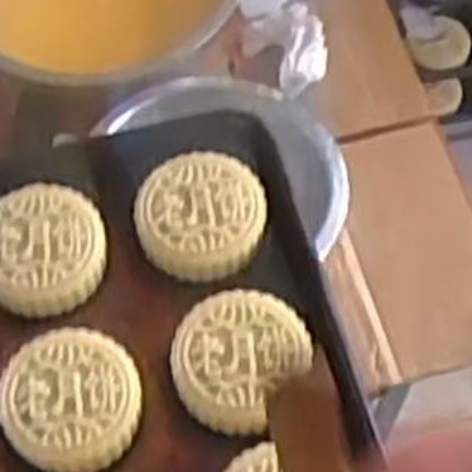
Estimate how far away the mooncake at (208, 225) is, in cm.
60.2
